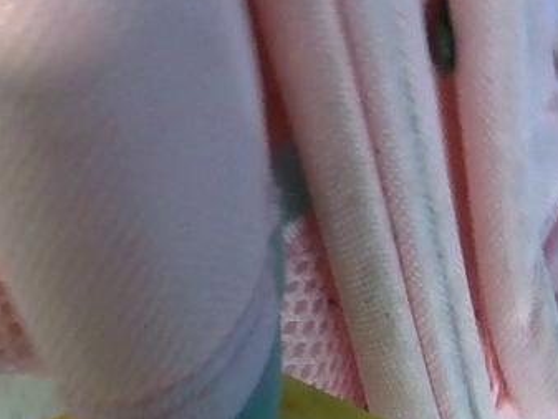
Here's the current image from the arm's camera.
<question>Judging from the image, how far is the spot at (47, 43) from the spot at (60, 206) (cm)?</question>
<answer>Roughly 1.3 centimeters in a straight line.</answer>
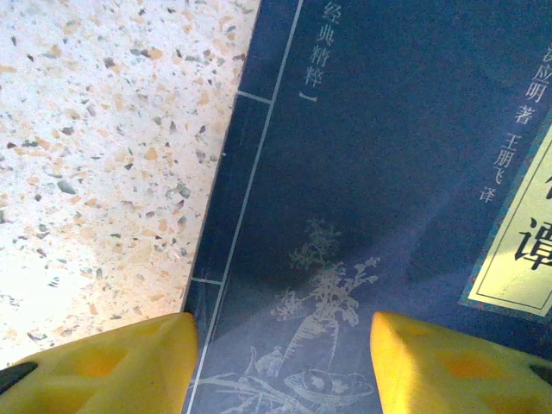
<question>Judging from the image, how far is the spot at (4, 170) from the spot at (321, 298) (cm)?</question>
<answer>Roughly 8.7 centimeters in a straight line.</answer>
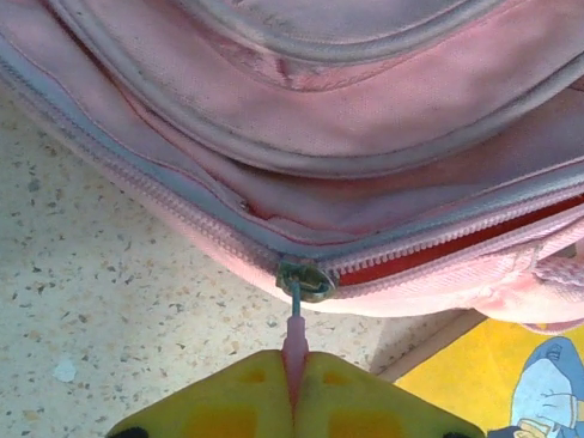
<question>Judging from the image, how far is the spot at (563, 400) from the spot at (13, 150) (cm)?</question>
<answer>Roughly 26.8 centimeters in a straight line.</answer>
